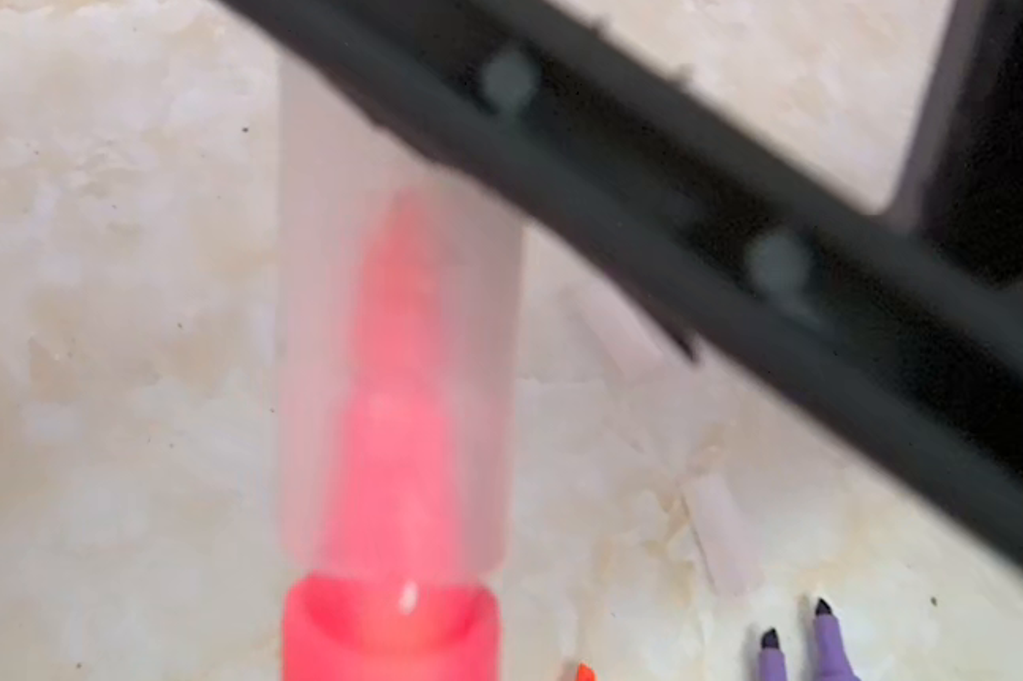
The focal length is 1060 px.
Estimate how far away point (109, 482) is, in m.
0.310
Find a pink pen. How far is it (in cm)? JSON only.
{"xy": [388, 643], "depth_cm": 6.7}
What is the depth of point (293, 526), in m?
0.071
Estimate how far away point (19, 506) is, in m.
0.298
